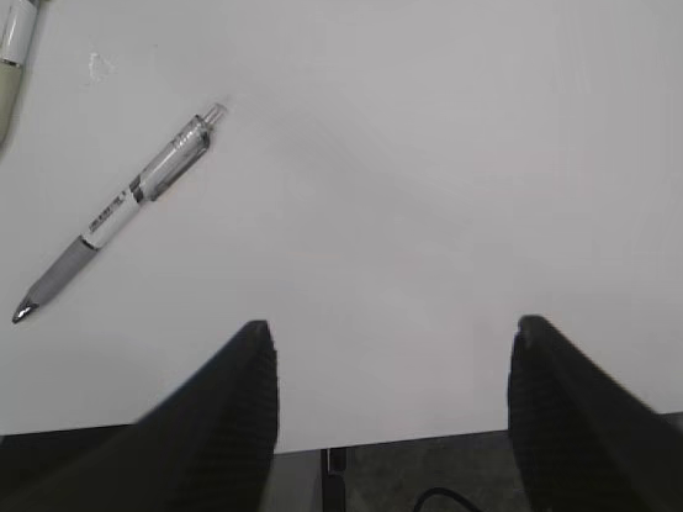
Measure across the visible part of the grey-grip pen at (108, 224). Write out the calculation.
Real span ≈ 15.0 cm
Endpoints: (12, 321), (224, 109)
Apparent span = √((224 - 12)² + (321 - 109)²) = 300 px
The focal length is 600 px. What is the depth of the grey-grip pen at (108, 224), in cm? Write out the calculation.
Distance = focal length × real span / apparent span = 600 × 15.0 / 300 = 30.0 cm
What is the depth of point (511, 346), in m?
0.344
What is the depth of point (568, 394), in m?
0.088
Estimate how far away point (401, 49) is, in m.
0.326
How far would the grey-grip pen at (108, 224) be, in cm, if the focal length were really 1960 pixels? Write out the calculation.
Distance = focal length × real span / apparent span = 1960 × 15.0 / 300 = 98.0 cm
